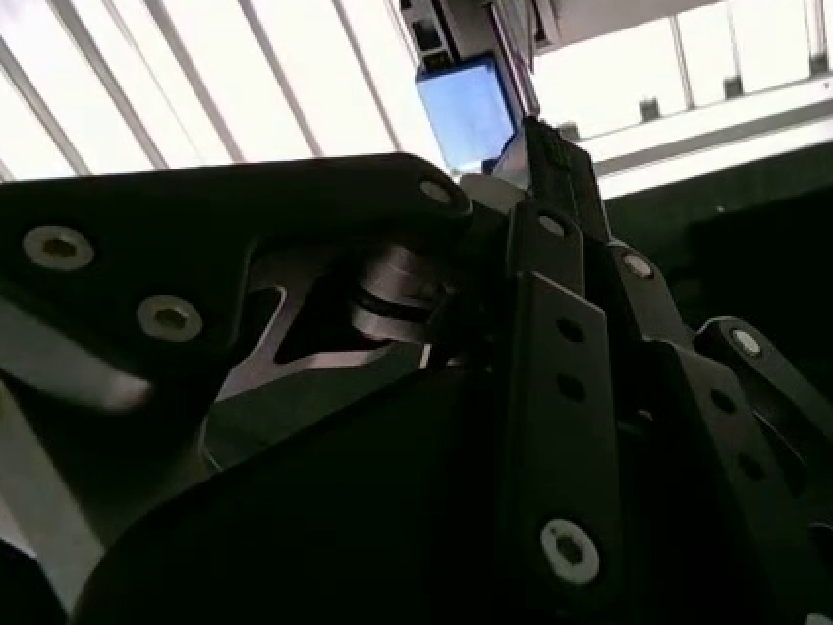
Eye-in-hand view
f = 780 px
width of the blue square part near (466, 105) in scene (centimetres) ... 2.1
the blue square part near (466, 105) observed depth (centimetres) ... 19.8
